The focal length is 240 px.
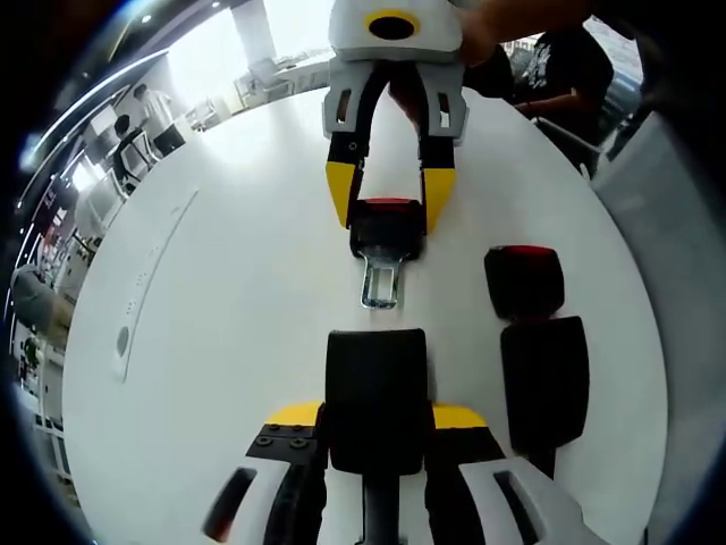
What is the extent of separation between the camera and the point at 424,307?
0.476ft

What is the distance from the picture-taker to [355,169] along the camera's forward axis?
0.15 m

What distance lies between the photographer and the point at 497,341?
12.9cm

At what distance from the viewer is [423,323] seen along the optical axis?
140 mm

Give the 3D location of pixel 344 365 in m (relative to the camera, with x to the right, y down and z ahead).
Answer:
(-0.012, 0.033, 0.102)

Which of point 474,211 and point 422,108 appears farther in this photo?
point 474,211

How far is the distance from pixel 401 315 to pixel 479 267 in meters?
0.07

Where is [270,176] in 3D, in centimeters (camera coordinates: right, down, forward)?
(-11.6, -12.8, 23.6)

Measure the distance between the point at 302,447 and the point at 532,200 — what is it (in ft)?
0.82

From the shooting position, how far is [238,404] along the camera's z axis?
12.5 centimetres

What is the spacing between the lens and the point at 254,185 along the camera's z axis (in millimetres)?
232

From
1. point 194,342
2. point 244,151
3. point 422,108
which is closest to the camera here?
point 422,108

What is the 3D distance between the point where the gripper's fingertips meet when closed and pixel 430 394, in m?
0.03

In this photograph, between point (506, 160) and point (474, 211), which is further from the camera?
point (506, 160)

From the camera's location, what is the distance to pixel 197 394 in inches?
5.08

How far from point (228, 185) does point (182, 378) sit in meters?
0.23

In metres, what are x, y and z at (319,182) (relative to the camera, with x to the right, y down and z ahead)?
(-0.052, -0.105, 0.216)

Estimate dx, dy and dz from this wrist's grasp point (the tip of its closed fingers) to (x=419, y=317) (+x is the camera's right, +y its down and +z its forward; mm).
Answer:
(25, -42, 27)

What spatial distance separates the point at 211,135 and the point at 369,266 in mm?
587

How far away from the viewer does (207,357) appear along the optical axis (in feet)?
0.47

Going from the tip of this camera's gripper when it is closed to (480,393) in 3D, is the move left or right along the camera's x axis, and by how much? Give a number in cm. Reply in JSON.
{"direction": "right", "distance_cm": 5.7}

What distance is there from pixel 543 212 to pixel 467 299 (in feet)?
0.42

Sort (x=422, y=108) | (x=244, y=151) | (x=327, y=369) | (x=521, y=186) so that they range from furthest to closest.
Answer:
(x=244, y=151) > (x=521, y=186) > (x=422, y=108) > (x=327, y=369)

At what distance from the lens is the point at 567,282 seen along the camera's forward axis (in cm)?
14.0

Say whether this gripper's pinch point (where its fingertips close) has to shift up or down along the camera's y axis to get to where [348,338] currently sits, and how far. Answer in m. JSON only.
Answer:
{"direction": "up", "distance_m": 0.036}

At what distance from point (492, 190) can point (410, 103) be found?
108mm

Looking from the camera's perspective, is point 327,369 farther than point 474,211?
No
